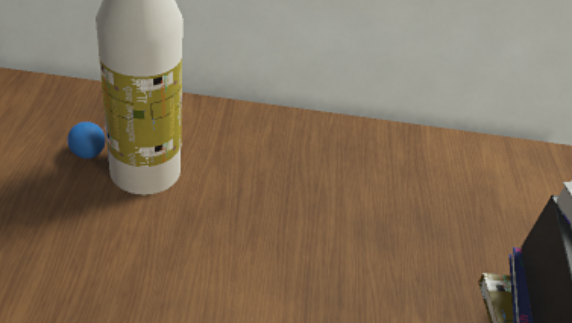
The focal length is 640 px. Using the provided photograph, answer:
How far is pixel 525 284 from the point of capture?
1.701 ft

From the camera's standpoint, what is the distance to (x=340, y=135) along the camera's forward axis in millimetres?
774

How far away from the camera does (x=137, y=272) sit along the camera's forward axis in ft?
1.934

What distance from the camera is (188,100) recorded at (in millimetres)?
788

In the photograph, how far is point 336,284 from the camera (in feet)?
2.000
